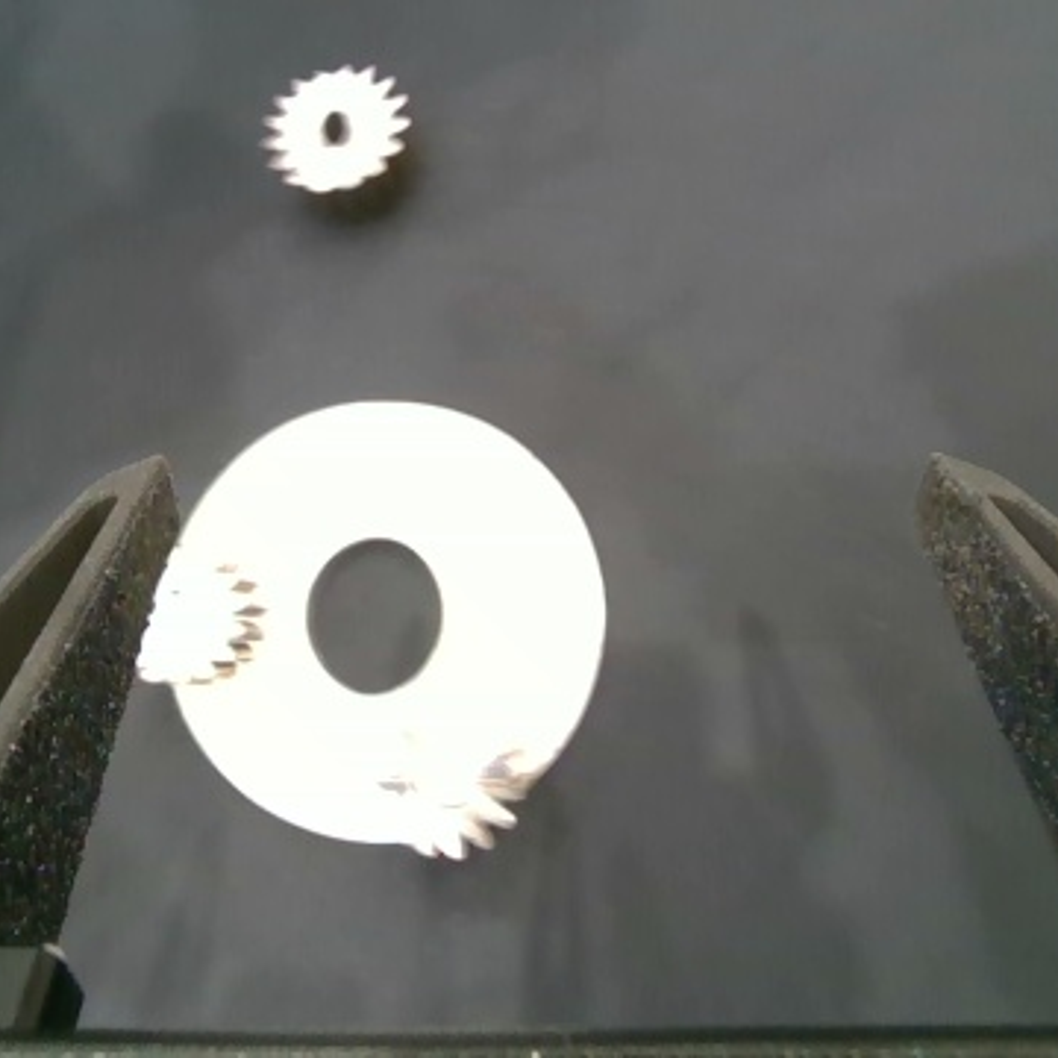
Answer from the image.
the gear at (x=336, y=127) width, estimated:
4.7 centimetres
